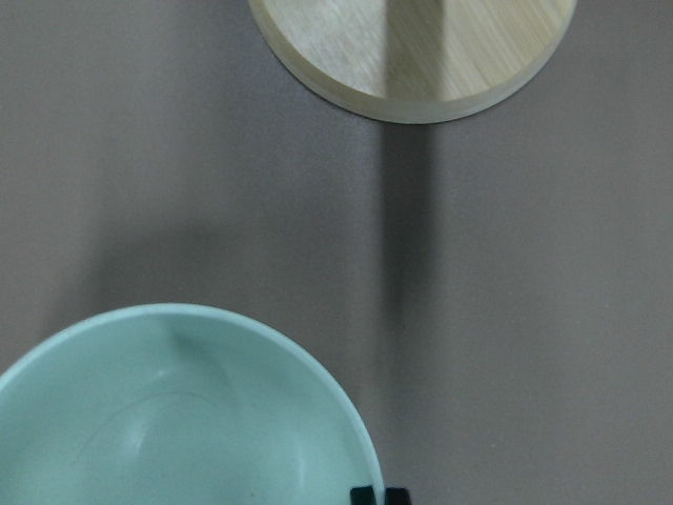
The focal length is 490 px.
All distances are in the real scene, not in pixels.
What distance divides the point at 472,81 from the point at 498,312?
9.9cm

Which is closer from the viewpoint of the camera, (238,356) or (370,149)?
(238,356)

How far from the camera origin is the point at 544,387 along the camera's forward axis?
20.7 cm

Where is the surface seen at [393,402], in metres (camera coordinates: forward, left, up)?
(0.205, -0.024, -0.064)

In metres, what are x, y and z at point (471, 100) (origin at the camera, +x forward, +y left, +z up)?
(0.208, -0.057, 0.064)

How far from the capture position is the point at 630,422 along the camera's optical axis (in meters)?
0.207

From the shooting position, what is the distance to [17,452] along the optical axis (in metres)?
0.167

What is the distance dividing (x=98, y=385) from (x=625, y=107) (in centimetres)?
25.1

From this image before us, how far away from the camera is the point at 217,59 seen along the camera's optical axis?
21.4cm

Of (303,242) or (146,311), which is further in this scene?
(303,242)

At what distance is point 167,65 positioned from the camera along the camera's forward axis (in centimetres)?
21.3

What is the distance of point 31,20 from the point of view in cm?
21.3

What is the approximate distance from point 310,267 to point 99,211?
3.67 inches

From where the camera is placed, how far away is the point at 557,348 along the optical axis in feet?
0.685

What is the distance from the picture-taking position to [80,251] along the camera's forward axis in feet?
0.675

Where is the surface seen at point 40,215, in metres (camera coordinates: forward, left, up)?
(0.206, 0.126, 0.015)

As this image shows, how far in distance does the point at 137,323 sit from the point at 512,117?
0.177 metres

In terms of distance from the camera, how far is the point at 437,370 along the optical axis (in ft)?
0.677

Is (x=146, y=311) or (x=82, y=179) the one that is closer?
(x=146, y=311)

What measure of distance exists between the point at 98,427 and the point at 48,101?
0.457ft

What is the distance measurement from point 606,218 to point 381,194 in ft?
0.328
